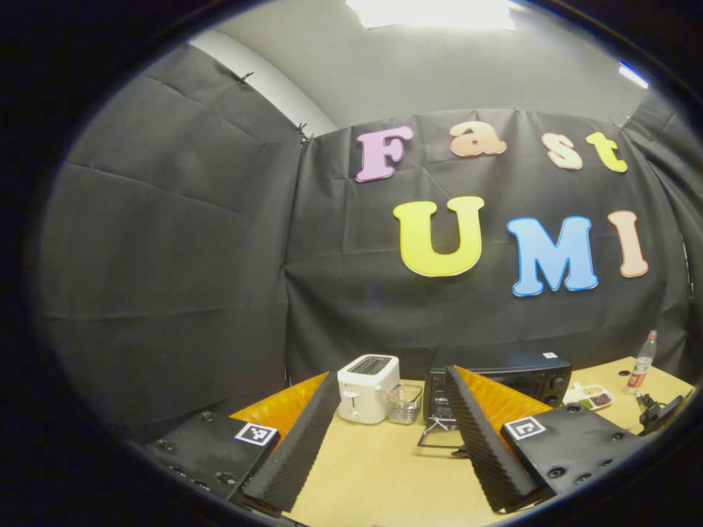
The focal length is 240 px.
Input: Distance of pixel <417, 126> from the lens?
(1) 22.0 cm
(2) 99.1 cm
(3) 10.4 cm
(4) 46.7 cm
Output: 2
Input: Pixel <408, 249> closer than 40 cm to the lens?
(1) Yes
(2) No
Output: 2
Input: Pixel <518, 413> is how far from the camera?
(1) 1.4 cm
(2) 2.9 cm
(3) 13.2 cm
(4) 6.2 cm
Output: 4
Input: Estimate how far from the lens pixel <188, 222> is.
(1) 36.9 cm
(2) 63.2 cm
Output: 2
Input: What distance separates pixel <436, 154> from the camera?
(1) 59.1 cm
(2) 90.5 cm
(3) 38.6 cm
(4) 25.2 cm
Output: 2
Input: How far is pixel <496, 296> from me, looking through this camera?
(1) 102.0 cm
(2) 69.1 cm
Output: 2
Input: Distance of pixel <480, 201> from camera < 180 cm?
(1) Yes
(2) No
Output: 1
